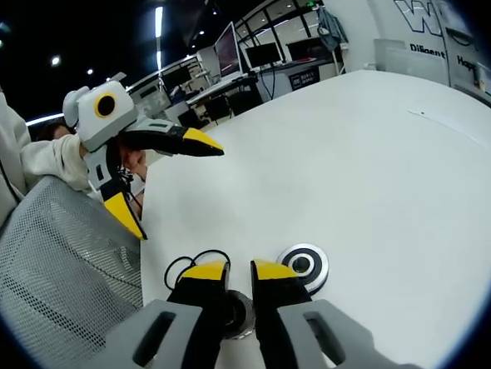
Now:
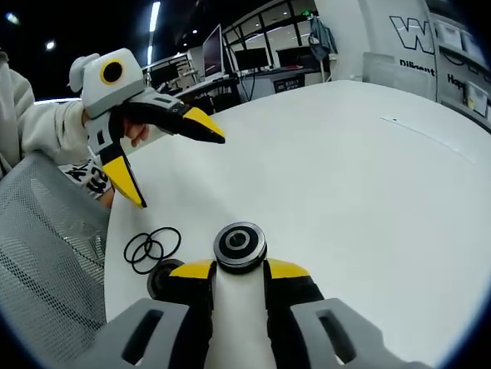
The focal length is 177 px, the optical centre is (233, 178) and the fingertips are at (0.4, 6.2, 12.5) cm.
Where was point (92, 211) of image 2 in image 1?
[121, 233]
